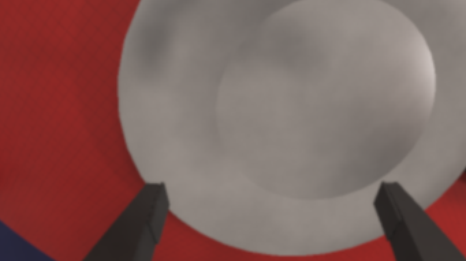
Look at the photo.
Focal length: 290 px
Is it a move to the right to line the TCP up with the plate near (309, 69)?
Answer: yes
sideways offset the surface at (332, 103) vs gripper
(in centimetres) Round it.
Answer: 4 centimetres to the right
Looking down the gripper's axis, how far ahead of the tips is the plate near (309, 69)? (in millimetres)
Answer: 76 millimetres
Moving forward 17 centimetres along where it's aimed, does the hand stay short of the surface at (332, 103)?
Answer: no
